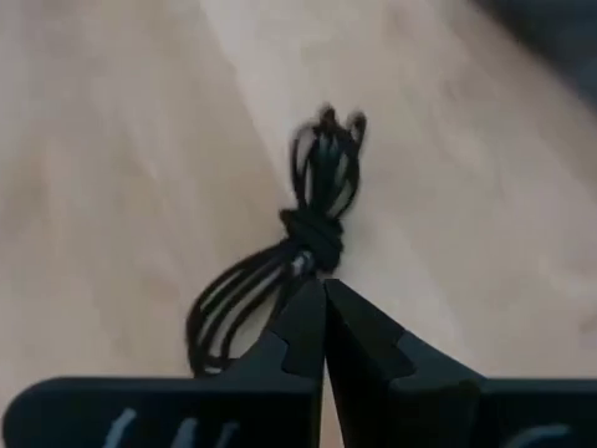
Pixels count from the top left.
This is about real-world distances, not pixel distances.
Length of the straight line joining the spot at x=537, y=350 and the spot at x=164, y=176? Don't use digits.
Two hundred twelve millimetres
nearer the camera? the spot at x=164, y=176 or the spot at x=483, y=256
The spot at x=483, y=256
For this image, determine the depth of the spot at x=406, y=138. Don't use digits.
Two hundred twenty-nine millimetres
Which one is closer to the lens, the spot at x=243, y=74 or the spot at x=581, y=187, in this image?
The spot at x=581, y=187
